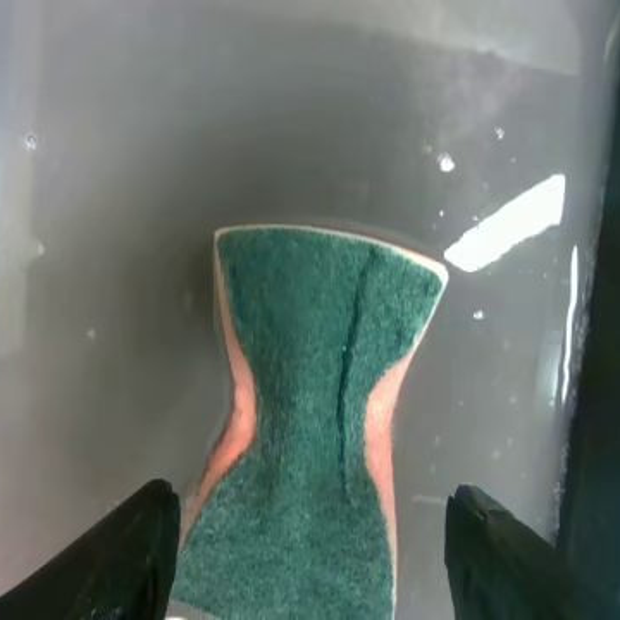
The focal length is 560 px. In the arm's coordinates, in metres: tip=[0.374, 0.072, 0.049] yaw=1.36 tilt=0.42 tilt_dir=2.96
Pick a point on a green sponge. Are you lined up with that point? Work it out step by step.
Green sponge: at (321, 379)
Where the gripper would land: (309, 491)
Gap right in the picture ~ 0.002 m
Gap up in the picture ~ 0.021 m
Picture right, in the arm's axes = (cos(yaw), sin(yaw)) = (cos(1.36), sin(1.36)) = (0.209, 0.978)
Picture up, in the arm's axes = (-sin(yaw), cos(yaw)) = (-0.978, 0.209)
Move = gap right * picture right + gap up * picture up = 0.002 * (0.209, 0.978) + 0.021 * (-0.978, 0.209) = (-0.020, 0.006) m
New position = tip + move = (0.374, 0.072) + (-0.020, 0.006) = (0.354, 0.078) m
Distance to move = sqrt((-0.020)**2 + 0.006**2) = 0.021 m
Lined up (within 0.02 m)? 0.021 >= 0.02, so no
